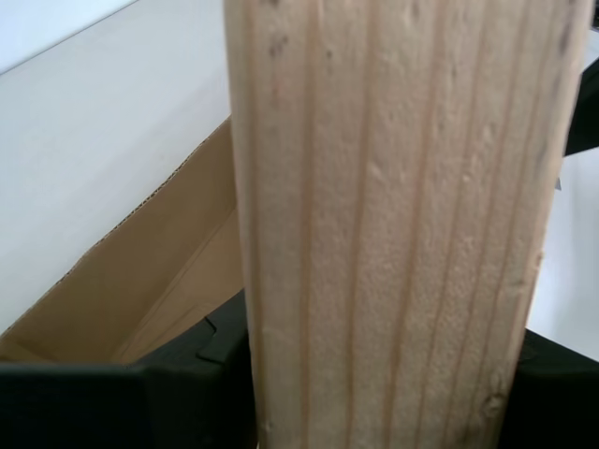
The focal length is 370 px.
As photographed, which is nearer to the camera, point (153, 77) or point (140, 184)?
point (140, 184)

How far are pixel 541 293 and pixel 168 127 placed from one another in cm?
40.4

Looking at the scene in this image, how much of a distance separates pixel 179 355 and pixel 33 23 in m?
0.510

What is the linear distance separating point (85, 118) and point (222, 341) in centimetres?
40.9

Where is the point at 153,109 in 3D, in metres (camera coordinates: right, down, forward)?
(-0.170, -0.130, 0.404)

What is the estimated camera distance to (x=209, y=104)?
0.421 meters

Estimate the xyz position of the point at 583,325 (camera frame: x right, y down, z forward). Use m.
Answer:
(0.245, 0.087, 0.324)

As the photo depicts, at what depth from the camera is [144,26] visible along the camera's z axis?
1.604ft

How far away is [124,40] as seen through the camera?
466 millimetres

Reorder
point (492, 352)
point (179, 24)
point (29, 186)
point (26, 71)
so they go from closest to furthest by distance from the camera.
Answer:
point (492, 352)
point (29, 186)
point (26, 71)
point (179, 24)

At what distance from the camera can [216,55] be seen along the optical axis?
47.3 cm

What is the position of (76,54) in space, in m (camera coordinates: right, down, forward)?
(-0.279, -0.209, 0.440)

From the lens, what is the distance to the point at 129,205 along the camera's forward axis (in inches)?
13.02

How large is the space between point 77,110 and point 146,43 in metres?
0.144

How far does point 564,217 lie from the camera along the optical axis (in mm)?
394

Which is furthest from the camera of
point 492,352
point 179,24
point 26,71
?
point 179,24

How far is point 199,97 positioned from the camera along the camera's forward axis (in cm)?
42.5

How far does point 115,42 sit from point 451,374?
1.805 ft

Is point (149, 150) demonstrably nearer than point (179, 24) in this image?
Yes

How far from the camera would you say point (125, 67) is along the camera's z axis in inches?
17.20

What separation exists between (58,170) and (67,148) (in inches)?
1.16

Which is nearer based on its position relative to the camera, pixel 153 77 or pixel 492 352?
pixel 492 352

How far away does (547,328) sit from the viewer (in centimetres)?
31.8
